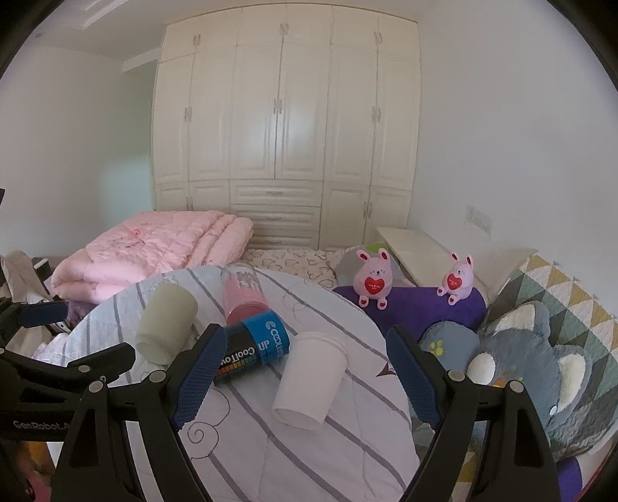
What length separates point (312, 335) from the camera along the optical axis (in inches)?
9.67

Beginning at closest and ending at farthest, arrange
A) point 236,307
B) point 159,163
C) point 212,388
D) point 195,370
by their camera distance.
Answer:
point 195,370, point 212,388, point 236,307, point 159,163

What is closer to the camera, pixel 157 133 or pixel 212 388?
pixel 212 388

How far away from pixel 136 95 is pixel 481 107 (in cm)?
389.6

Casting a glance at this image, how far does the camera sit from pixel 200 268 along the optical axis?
50.1cm

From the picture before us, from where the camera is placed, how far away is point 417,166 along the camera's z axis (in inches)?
69.85

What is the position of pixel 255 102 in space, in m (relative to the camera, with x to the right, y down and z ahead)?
(-0.426, -1.203, 1.636)

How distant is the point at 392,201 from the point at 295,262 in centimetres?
103.7

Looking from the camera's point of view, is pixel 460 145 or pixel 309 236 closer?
pixel 460 145

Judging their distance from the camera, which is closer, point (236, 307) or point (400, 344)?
point (400, 344)

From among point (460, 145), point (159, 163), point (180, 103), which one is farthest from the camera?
point (159, 163)

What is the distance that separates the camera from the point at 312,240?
2.08m

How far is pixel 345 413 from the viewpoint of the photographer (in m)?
0.22

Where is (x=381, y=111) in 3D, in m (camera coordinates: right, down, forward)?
(0.591, -1.147, 1.664)

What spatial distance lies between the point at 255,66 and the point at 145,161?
7.846ft

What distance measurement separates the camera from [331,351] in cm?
23.5

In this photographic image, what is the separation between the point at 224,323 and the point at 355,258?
3.319ft

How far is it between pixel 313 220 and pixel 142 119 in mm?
3051

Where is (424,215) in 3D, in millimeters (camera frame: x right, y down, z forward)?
(889, -282, 1683)

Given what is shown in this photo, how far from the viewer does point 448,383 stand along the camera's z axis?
6.5 centimetres

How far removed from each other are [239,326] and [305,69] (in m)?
2.01

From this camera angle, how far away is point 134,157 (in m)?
2.56

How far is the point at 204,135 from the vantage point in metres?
1.72
